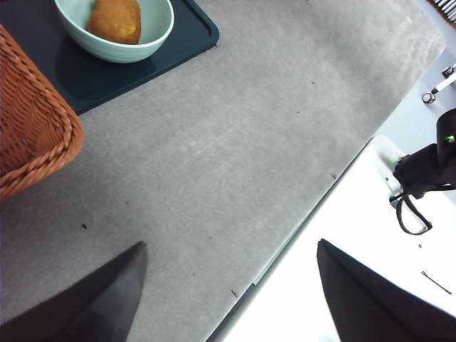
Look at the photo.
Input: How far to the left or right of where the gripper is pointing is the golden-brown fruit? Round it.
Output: left by 5 inches
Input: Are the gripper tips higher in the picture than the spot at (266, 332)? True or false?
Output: true
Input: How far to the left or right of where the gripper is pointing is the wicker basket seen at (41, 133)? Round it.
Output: left by 7 inches
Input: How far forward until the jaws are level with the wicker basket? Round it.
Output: 7 inches
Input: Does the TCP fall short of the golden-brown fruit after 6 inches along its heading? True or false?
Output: true
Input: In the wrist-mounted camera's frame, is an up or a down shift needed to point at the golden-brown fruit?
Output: up
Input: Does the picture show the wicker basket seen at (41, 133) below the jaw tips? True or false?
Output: false
